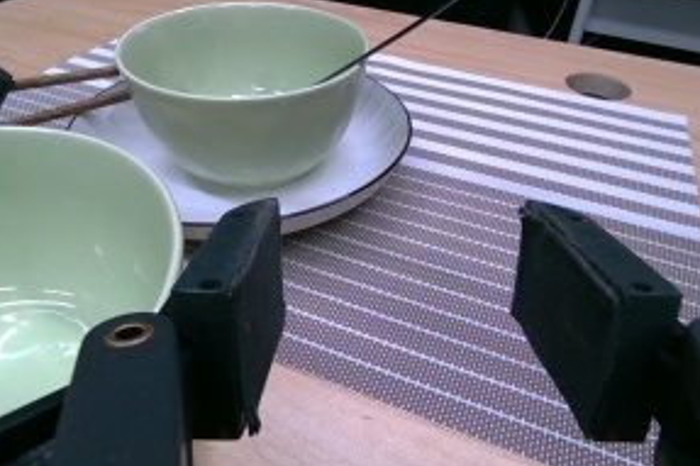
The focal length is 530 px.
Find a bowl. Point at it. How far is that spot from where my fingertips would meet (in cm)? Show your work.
Where the fingertips would meet: pixel (398, 255), depth ≈ 11.2 cm
Bowl: pixel (228, 64), depth ≈ 31.0 cm
Forward = object depth − fingertip depth = 31.0 − 11.2 = 19.8 cm
Right of the fingertips ≈ -8.4 cm
Down from the fingertips ≈ -10.0 cm
Total distance = √(forward² + right² + down²) = √(19.8² + (-8.4)² + (-10.0)²) = 23.7 cm
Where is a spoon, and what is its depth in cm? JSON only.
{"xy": [342, 71], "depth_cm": 24.4}
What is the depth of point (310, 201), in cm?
26.8
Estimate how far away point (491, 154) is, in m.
0.32
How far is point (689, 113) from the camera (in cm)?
38.0
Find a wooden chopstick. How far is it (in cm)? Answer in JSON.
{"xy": [25, 84], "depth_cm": 28.7}
